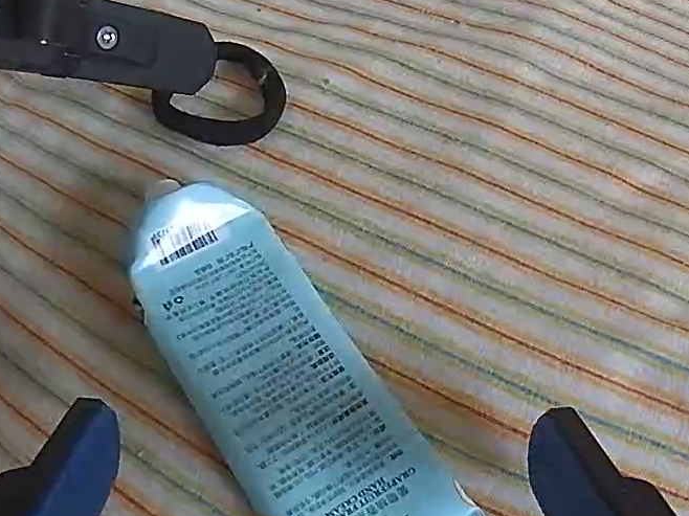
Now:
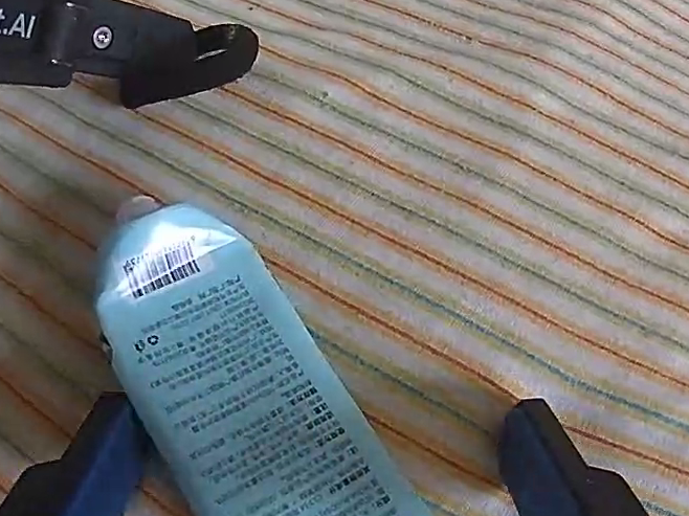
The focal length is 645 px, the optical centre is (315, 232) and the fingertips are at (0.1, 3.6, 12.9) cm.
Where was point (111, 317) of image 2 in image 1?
[142, 282]
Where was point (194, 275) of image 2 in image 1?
[213, 243]
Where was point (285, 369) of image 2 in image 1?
[292, 319]
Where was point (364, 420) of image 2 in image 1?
[363, 360]
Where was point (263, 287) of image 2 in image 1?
[273, 251]
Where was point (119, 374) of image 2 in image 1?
[151, 329]
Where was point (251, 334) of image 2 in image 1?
[264, 290]
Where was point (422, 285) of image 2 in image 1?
[415, 242]
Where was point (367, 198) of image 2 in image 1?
[364, 170]
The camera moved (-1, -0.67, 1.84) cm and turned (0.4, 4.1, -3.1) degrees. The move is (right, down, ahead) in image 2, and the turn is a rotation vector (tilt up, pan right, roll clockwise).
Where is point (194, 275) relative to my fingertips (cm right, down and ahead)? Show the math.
In image 1: (213, 243)
Lens distortion: small
Corrected for the turn = (213, 243) rotated by (-0.4, -4.1, 3.1) degrees = (164, 241)
Disparity in y = 241 - 275 = -34 px
Pixels from centre = 241 - 232 = 9 px
Depth = (focal length · move down - pixels from centre · move ahead) / disparity = (645 · (-0.67) - 9 · 1.84) / (-34) = (-432.15 - 16.56) / (-34) = -448.71 / (-34) = 13.2 cm
Right of the camera = (x - centre x) · depth / focal length = (194 - 315) · 13.2 / 645 = -2.5 cm
Down from the camera = (y - centre y) · depth / focal length = (275 - 232) · 13.2 / 645 = 0.9 cm
Offset = (right, down, depth) - fingertips = (-2.5, 0.9, 13.2) - (0.1, 3.6, 12.9) = (-2.6, -2.7, 0.3) cm
Would the fingertips close on that exact spot? no
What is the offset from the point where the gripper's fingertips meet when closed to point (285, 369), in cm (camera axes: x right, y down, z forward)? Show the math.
In image 1: (292, 319)
Lens distortion: small
Corrected for the turn = (292, 319) rotated by (-0.4, -4.1, 3.1) degrees = (241, 321)
Disparity in y = 321 - 369 = -48 px
Pixels from centre = 321 - 232 = 89 px
Depth = (focal length · move down - pixels from centre · move ahead) / disparity = (645 · (-0.67) - 89 · 1.84) / (-48) = (-432.15 - 163.76) / (-48) = -595.91 / (-48) = 12.4 cm
Right of the camera = (x - centre x) · depth / focal length = (285 - 315) · 12.4 / 645 = -0.6 cm
Down from the camera = (y - centre y) · depth / focal length = (369 - 232) · 12.4 / 645 = 2.6 cm
Offset = (right, down, depth) - fingertips = (-0.6, 2.6, 12.4) - (0.1, 3.6, 12.9) = (-0.7, -1.0, -0.5) cm
Would the fingertips close on that exact spot? maybe
